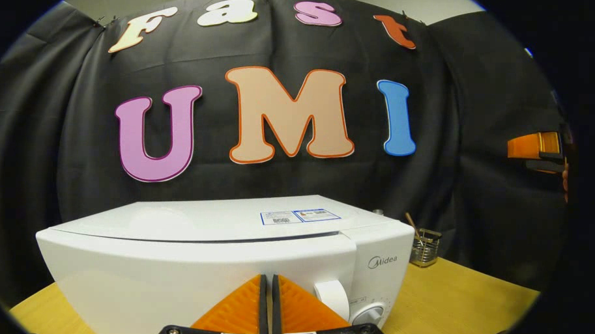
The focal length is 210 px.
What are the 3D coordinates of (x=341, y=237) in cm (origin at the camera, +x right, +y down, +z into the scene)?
(3.6, 6.1, 15.1)

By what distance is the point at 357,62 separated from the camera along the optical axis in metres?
0.583

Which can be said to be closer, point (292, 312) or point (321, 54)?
point (292, 312)

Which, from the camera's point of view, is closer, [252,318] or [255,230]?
[252,318]

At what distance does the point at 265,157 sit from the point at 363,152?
277mm

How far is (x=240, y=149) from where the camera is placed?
493mm

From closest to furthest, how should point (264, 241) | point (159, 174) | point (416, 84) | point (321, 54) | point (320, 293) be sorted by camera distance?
point (320, 293) < point (264, 241) < point (159, 174) < point (321, 54) < point (416, 84)

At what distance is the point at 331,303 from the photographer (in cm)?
11.0

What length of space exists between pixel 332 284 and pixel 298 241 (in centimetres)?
4.7

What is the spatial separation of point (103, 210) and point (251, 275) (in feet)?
2.043

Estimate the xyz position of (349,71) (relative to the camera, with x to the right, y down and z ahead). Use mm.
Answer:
(170, -334, 572)

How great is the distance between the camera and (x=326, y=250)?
13.4 cm

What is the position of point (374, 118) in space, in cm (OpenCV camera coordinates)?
(23.4, -16.9, 58.5)

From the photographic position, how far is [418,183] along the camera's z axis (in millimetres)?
635

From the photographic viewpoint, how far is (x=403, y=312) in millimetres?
268

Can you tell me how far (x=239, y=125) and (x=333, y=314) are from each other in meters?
0.491

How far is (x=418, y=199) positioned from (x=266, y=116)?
0.592m

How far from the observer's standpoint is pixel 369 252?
145mm

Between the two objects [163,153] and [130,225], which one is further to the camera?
[163,153]

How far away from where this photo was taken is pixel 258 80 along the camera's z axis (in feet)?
1.647

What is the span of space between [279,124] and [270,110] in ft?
0.152

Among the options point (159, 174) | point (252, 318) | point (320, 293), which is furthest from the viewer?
point (159, 174)

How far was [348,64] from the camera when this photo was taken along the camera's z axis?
1.889 ft
